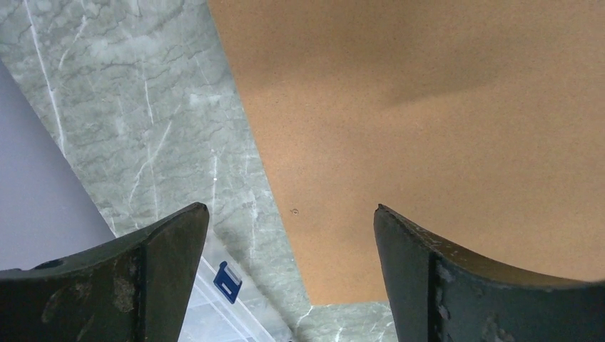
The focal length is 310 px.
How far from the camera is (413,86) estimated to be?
0.187m

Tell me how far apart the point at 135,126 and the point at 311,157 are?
13.4cm

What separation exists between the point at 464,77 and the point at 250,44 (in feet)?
0.425

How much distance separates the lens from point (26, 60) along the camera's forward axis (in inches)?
8.41

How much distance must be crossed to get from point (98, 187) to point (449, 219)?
290 mm

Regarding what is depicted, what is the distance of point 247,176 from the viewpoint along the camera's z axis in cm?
23.8

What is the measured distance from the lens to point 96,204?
27.4 centimetres

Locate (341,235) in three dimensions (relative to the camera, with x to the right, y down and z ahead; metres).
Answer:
(0.032, 0.051, 0.251)

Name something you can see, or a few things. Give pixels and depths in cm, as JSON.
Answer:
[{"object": "hardboard panel", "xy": [428, 107], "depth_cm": 19.2}, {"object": "blue clip", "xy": [227, 281], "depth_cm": 25.0}]

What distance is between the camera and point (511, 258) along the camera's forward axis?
24.3cm

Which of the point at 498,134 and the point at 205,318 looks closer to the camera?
the point at 498,134

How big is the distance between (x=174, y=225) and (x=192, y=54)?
13.1cm

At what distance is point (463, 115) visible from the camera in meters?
0.191

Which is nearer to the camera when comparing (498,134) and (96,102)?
(498,134)

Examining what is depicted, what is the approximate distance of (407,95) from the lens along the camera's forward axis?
0.622ft

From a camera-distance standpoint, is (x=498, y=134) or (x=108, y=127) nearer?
(x=498, y=134)

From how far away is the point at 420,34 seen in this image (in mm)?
173

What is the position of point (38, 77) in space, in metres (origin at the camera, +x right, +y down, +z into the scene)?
(-0.189, -0.069, 0.219)
